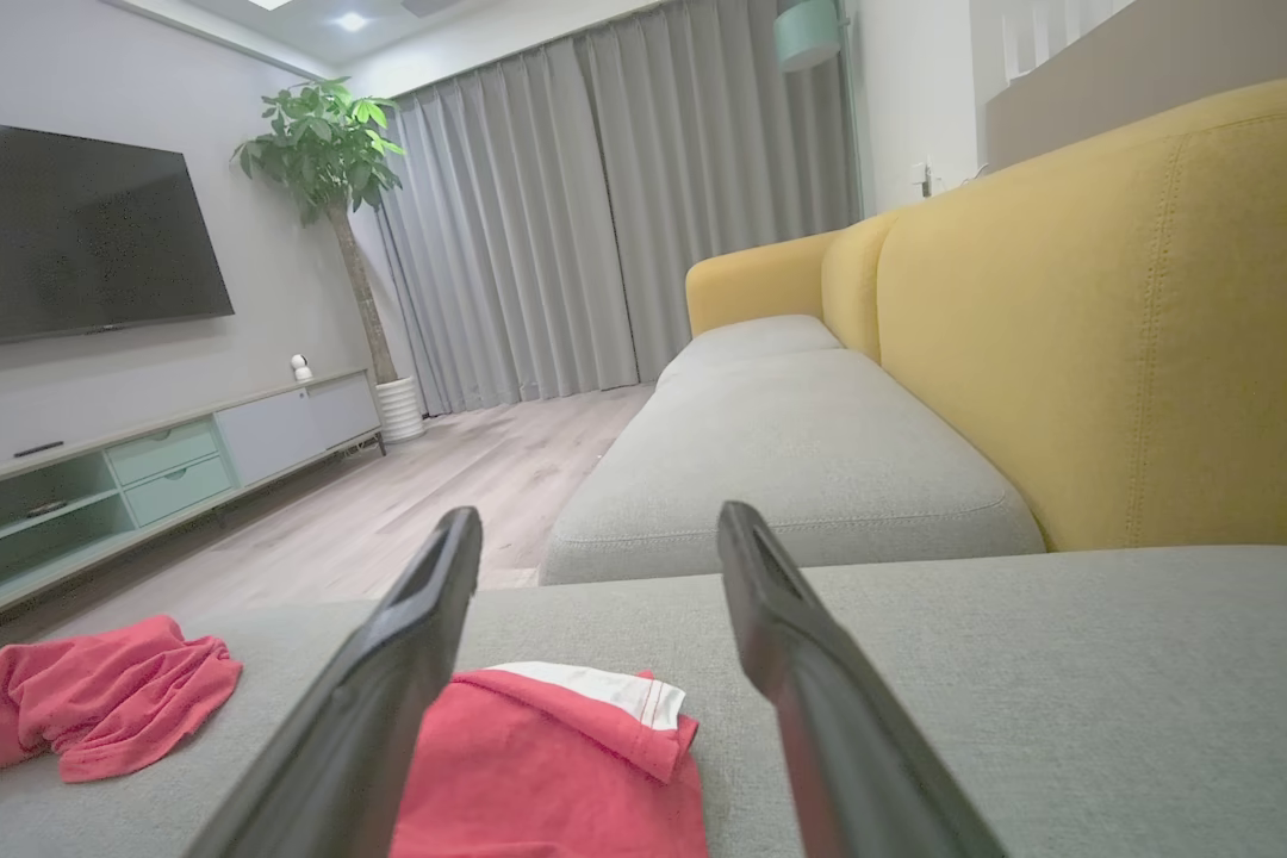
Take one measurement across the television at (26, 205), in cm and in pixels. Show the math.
Real size ≈ 72.6 cm
Edge pixels: (17, 129), (44, 337)
Size in pixels = √((44 - 17)² + (337 - 129)²) = 210 px
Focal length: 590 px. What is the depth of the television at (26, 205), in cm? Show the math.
Depth = focal length · real size / size in pixels = 590 · 72.6 / 210 = 204.0 cm
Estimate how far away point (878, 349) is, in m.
1.559
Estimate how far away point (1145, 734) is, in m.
0.251
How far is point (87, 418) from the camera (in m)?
2.168
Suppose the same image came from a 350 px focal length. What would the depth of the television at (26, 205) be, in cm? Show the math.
Depth = focal length · real size / size in pixels = 350 · 72.6 / 210 = 121.0 cm
